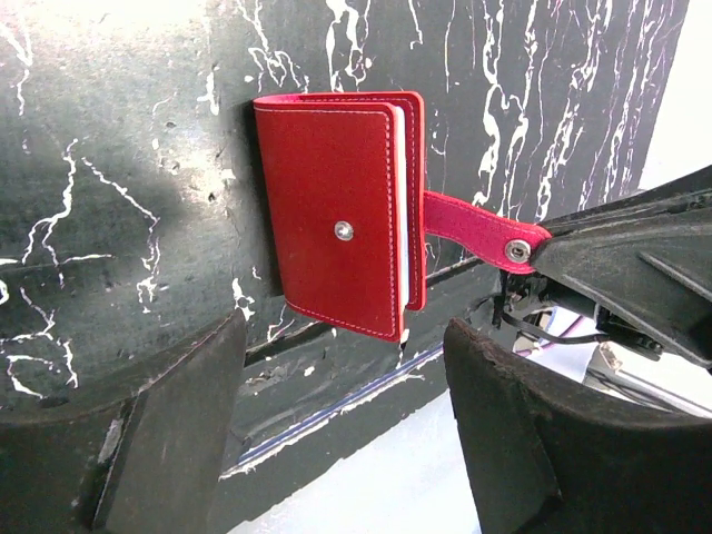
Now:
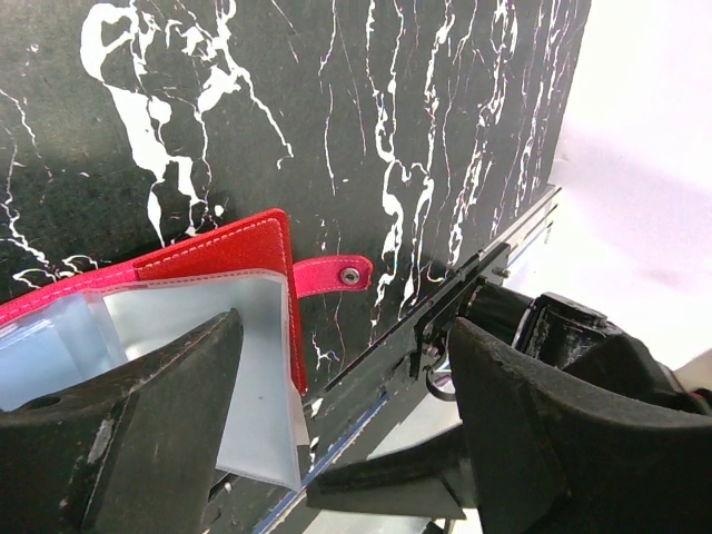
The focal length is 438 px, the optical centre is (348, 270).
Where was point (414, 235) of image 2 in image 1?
[507, 167]
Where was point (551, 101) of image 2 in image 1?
[644, 93]
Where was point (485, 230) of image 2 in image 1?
[573, 200]
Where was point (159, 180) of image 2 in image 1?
[337, 21]
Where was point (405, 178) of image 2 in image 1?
[504, 106]
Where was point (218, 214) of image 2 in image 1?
[367, 65]
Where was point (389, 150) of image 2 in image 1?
[493, 73]
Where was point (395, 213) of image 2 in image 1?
[493, 135]
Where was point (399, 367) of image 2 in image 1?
[483, 305]
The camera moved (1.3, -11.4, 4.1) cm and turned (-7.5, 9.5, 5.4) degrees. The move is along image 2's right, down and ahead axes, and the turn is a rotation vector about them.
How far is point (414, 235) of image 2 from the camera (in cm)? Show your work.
Match in image 1: (507, 167)
Lens distortion: small
Without the rotation = (507, 167) rotated by (7.5, -9.5, -5.4) degrees = (421, 99)
Disparity in y = 99 − 235 = -136 px
Pixels from centre = 99 − 270 = -171 px
Depth = (focal length × move down − pixels from centre × move ahead) ÷ disparity = (438 × (-11.4) − (-171) × 4.1) ÷ (-136) = (-4993.2 − (-701.1)) ÷ (-136) = -4292.1 ÷ (-136) = 31.6 cm
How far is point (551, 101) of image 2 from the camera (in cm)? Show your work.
Match in image 1: (644, 93)
Lens distortion: small
Without the rotation = (644, 93) rotated by (7.5, -9.5, -5.4) degrees = (544, 18)
Disparity in y = 18 − 101 = -83 px
Pixels from centre = 18 − 270 = -252 px
Depth = (focal length × move down − pixels from centre × move ahead) ÷ disparity = (438 × (-11.4) − (-252) × 4.1) ÷ (-83) = (-4993.2 − (-1033.2)) ÷ (-83) = -3960 ÷ (-83) = 47.7 cm
